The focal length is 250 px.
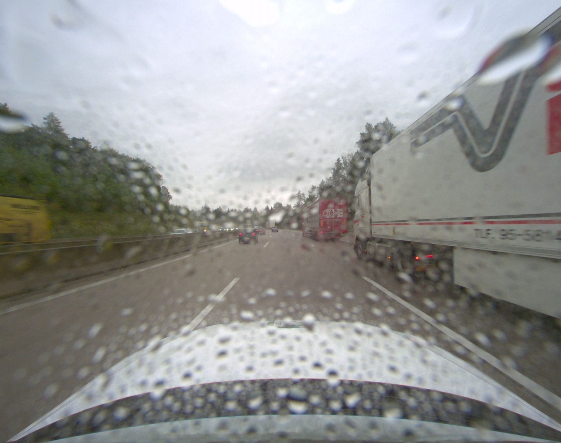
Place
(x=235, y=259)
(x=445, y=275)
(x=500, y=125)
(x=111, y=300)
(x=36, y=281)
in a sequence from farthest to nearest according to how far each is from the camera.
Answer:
(x=235, y=259) → (x=36, y=281) → (x=111, y=300) → (x=445, y=275) → (x=500, y=125)

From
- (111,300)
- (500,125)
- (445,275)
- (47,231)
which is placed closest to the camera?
(500,125)

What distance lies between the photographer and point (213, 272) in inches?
342

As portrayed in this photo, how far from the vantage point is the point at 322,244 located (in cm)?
2240

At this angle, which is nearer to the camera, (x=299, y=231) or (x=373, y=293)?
(x=373, y=293)

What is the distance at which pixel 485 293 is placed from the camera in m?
3.69

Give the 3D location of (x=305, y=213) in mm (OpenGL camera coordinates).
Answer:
(2280, 676, -22540)

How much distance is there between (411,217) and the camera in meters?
6.43

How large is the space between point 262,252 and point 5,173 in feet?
195

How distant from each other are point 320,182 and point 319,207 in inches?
85.6

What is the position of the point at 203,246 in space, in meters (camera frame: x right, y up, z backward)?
(-6.17, -2.00, -20.67)

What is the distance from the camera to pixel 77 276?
8.00 m

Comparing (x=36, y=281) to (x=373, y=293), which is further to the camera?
(x=36, y=281)

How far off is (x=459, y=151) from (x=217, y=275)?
7095mm

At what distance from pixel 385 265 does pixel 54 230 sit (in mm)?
24845

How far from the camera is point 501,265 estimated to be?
371 cm

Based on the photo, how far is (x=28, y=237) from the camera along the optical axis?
60.0ft

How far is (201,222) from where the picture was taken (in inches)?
2836

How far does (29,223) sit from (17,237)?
120 cm

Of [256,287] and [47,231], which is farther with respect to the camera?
[47,231]

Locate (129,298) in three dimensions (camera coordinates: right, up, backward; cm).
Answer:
(-335, -170, -569)

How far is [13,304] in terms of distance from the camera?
18.0 ft

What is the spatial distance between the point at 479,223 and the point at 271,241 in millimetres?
22939
